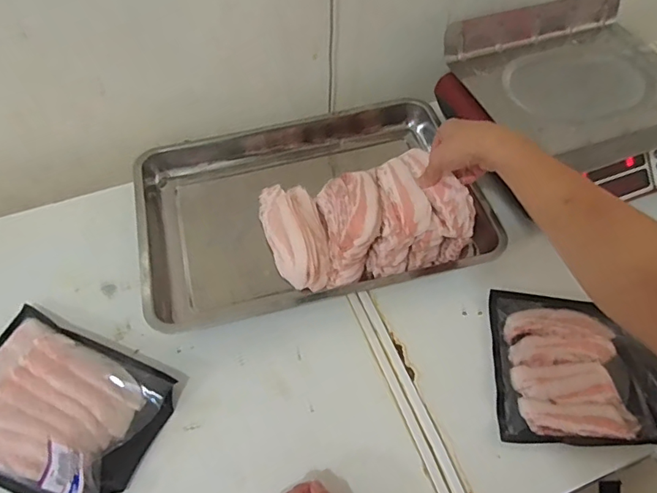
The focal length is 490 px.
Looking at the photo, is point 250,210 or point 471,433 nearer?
point 471,433

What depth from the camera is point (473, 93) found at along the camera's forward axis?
755mm

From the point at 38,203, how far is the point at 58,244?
0.16m

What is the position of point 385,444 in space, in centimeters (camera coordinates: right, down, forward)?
(6.7, 23.2, 56.6)

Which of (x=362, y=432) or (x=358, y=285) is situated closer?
(x=362, y=432)

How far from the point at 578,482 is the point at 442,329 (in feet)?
0.75

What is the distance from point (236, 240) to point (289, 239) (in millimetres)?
85

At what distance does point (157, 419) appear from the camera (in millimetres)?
576

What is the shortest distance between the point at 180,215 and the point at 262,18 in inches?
13.10

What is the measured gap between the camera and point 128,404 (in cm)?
58.7

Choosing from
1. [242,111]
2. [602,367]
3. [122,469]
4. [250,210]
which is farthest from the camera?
[242,111]

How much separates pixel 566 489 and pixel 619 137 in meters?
0.49

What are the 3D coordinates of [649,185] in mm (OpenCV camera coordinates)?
(489, -92, 733)

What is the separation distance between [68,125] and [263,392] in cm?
52.4

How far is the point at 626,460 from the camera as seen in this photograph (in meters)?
0.54

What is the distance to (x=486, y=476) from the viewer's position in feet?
1.78

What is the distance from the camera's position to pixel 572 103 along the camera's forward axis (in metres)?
0.74

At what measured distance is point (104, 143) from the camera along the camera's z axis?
32.82 inches

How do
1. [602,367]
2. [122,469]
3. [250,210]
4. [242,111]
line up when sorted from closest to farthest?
[122,469] → [602,367] → [250,210] → [242,111]

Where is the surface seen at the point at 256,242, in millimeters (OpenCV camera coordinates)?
(-104, -5, 723)

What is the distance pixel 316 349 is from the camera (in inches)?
24.96

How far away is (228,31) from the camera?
78.3 centimetres

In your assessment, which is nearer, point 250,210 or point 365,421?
point 365,421
